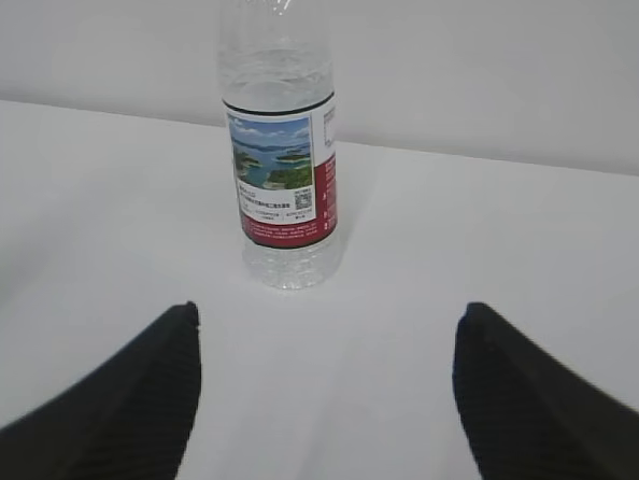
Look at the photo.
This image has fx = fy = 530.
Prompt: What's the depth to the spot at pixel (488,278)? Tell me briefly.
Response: The camera sees the spot at pixel (488,278) at a depth of 34.5 cm.

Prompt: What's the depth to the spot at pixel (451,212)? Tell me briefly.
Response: The camera sees the spot at pixel (451,212) at a depth of 40.9 cm.

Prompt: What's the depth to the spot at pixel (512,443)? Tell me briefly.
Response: The camera sees the spot at pixel (512,443) at a depth of 9.1 cm.

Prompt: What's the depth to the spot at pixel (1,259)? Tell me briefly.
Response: The camera sees the spot at pixel (1,259) at a depth of 38.4 cm.

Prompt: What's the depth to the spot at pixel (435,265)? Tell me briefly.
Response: The camera sees the spot at pixel (435,265) at a depth of 35.8 cm.

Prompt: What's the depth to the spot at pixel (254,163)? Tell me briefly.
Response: The camera sees the spot at pixel (254,163) at a depth of 29.1 cm.

